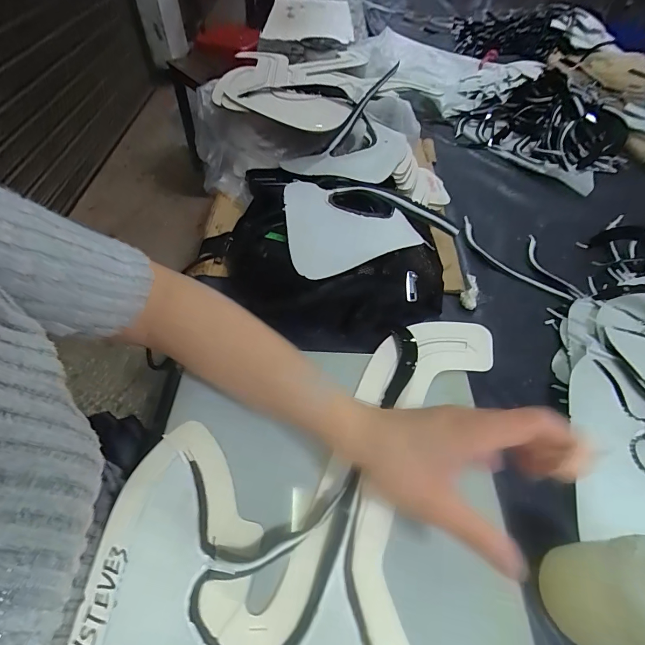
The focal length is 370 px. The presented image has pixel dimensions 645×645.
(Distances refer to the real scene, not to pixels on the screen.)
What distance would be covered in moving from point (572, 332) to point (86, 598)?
0.514m

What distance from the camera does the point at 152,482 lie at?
0.295 meters

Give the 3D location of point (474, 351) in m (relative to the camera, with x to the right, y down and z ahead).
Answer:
(0.163, 0.031, 0.393)

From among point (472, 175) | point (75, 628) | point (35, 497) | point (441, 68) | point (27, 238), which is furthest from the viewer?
point (441, 68)

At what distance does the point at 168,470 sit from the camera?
0.988ft

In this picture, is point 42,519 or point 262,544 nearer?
point 42,519

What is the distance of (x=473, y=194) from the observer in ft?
2.142

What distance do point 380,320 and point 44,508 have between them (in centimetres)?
32.3

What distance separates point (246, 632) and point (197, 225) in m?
1.592

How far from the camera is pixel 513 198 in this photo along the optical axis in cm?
62.6

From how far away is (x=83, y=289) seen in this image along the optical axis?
24.6cm

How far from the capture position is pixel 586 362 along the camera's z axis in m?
0.383

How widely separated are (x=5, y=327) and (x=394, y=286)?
0.357 m

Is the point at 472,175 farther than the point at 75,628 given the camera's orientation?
Yes

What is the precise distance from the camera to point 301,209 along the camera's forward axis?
1.387 feet

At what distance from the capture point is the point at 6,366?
0.180 m

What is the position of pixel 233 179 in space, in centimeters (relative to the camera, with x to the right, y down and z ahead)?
(-14.0, -22.7, 58.0)

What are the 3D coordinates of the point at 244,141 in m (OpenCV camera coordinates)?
(-0.130, -0.301, 0.611)

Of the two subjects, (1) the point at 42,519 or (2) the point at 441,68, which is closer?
(1) the point at 42,519

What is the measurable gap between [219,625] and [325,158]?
55.0 centimetres

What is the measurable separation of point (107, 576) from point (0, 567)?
12.7cm

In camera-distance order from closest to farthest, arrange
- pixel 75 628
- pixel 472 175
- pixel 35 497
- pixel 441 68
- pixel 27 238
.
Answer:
pixel 35 497 → pixel 27 238 → pixel 75 628 → pixel 472 175 → pixel 441 68

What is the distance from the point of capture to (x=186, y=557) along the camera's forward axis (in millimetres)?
265
